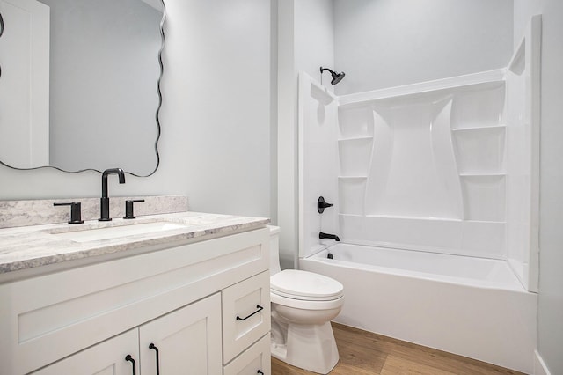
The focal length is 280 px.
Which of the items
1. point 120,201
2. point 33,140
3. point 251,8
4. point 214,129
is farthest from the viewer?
point 251,8

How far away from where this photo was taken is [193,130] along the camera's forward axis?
1.64 meters

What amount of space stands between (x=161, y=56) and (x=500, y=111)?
8.55 ft

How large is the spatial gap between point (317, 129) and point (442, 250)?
1.56m

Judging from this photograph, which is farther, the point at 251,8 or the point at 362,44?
the point at 362,44

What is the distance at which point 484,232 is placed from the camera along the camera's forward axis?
237cm

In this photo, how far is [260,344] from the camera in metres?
1.20

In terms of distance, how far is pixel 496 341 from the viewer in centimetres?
167

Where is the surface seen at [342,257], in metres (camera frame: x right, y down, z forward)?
(0.62, 0.70, 2.81)

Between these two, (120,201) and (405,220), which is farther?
(405,220)

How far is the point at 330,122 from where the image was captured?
2846 millimetres

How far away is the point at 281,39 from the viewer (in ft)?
7.70

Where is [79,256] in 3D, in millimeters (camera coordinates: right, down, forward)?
(-448, 153, 619)

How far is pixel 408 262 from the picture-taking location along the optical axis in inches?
102

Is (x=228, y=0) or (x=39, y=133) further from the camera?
(x=228, y=0)

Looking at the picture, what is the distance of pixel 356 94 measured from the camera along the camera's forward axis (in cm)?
289

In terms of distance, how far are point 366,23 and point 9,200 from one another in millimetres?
3240

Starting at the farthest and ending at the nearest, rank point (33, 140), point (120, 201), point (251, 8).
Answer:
point (251, 8) > point (120, 201) > point (33, 140)

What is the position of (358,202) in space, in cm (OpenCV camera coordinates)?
(81, 15, 293)

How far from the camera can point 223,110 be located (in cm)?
185

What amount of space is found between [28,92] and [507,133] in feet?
9.81

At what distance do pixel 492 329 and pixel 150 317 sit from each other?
6.35 ft

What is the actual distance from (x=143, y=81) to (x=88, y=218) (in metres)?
0.71
